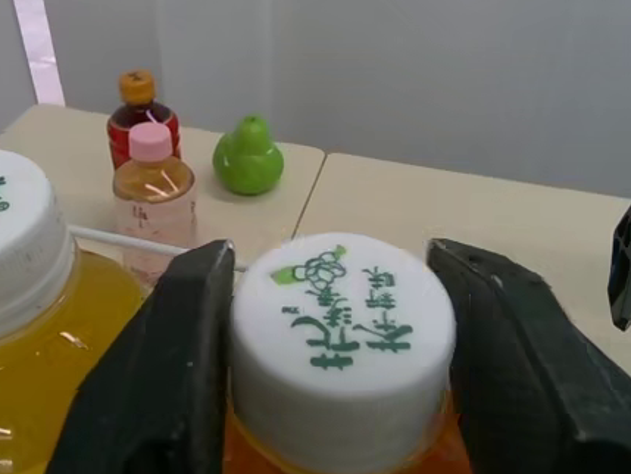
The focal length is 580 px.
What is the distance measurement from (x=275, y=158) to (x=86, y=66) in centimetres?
45.8

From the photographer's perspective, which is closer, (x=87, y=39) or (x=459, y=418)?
(x=459, y=418)

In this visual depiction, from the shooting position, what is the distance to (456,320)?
0.089 meters

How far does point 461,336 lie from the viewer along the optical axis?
0.285 feet

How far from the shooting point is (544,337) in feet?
0.225

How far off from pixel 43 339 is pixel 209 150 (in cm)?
55.7

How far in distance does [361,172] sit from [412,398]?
1.851 ft

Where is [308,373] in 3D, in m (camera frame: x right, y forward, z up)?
(-0.001, 0.072, -0.017)

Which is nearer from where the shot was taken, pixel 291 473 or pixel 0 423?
pixel 291 473

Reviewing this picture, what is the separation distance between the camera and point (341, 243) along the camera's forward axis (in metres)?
0.090

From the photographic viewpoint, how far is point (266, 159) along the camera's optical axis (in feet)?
1.847

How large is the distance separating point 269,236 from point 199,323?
474 millimetres

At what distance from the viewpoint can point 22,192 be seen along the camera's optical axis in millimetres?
91

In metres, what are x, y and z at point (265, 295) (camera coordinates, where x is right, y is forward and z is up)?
(-0.007, 0.081, -0.008)

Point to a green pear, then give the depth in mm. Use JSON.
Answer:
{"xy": [249, 159], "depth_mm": 557}

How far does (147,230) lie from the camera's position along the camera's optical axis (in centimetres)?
43.2

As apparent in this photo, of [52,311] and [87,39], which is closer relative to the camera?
[52,311]

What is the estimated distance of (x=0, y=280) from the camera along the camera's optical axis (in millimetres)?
86
